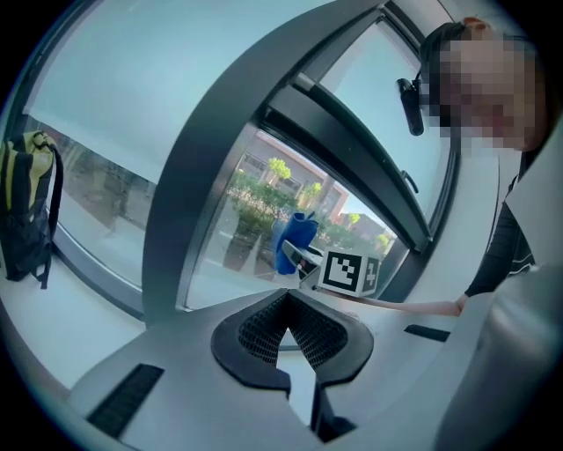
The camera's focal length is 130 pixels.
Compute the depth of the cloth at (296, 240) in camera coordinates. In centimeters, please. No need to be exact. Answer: 29 centimeters
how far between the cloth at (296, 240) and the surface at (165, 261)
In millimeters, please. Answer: 251 millimeters
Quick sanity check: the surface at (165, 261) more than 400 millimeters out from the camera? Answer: no
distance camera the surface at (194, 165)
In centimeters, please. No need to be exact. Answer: 15 centimeters
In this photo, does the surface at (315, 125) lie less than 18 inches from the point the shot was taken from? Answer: yes
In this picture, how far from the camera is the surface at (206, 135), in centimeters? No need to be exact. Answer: 14 centimeters
